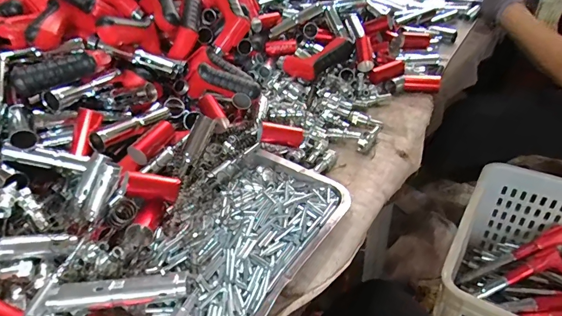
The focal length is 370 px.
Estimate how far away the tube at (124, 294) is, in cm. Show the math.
Edges: (46, 299), (186, 286)
Real span: about 13.6 cm
Apparent span = sqrt((186 - 46)^2 + (299 - 286)^2) = 141 px
Distance from the camera = focal length * real span / apparent span = 370 * 13.6 / 141 = 35.7 cm
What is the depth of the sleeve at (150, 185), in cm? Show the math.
Edges: (127, 183), (179, 190)
Real span: about 6.2 cm
Apparent span = sqrt((179 - 127)^2 + (190 - 183)^2) = 52 px
Distance from the camera = focal length * real span / apparent span = 370 * 6.2 / 52 = 44.1 cm
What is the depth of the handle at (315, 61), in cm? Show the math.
Edges: (285, 72), (354, 45)
Real span: about 14.2 cm
Apparent span = sqrt((354 - 285)^2 + (72 - 45)^2) = 74 px
Distance from the camera = focal length * real span / apparent span = 370 * 14.2 / 74 = 71.0 cm
